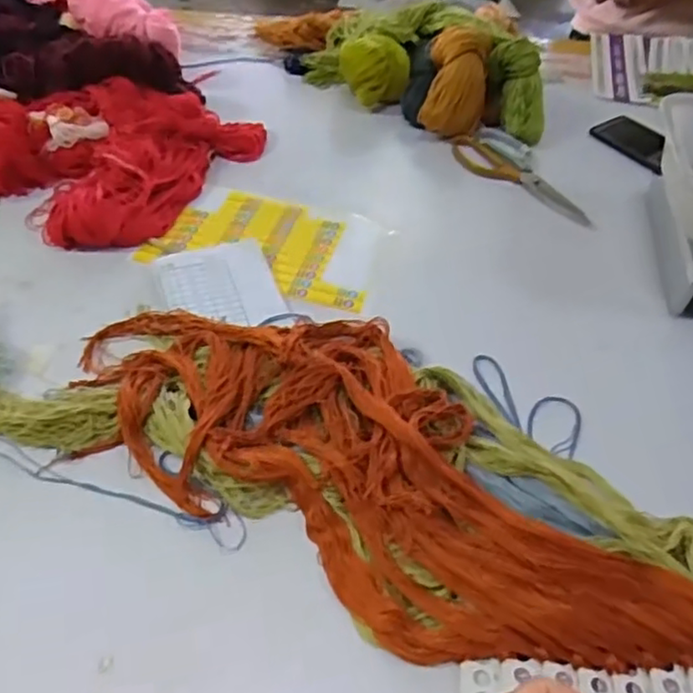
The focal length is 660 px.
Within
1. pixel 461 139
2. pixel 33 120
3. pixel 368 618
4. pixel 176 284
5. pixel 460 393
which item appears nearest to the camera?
pixel 368 618

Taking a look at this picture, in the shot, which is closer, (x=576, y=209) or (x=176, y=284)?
(x=176, y=284)

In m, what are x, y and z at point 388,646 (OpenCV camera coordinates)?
(0.029, 0.203, 0.446)

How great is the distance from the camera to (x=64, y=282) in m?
0.673

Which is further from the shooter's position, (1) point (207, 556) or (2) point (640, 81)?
(2) point (640, 81)

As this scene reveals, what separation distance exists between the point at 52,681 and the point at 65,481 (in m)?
0.148

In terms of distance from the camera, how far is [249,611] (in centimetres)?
46.5

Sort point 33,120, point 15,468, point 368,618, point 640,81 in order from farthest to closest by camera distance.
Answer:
point 640,81
point 33,120
point 15,468
point 368,618

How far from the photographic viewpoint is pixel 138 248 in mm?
708

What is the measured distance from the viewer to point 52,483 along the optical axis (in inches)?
20.42

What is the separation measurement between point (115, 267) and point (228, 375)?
212mm

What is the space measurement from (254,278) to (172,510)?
0.261 metres

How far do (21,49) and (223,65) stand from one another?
0.910 feet

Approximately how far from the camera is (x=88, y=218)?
0.671 m

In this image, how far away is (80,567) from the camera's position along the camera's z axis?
475 millimetres

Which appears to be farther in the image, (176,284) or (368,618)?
(176,284)

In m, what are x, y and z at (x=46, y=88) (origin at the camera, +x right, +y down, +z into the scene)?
(-0.369, -0.318, 0.809)

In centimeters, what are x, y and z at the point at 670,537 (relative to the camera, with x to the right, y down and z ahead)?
(24.9, 14.7, 50.5)

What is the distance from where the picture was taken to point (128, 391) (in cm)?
55.0

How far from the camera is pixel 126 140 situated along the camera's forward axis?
0.756 meters

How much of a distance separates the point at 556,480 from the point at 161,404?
0.329 meters

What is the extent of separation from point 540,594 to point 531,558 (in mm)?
24

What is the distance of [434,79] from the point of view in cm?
85.2
